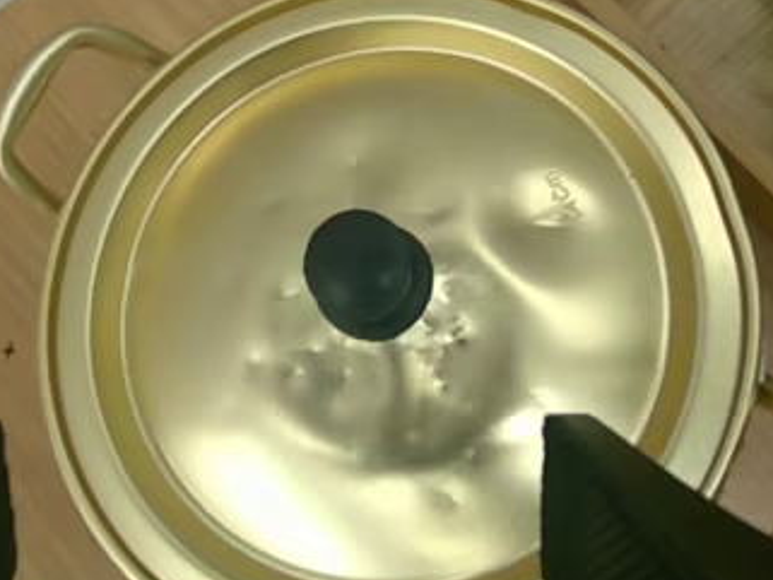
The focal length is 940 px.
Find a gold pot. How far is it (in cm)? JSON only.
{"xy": [61, 345], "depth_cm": 23.3}
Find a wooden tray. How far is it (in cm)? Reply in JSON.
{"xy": [718, 8], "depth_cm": 29.7}
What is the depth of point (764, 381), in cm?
20.3
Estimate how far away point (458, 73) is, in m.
0.240
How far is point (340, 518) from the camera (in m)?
0.211
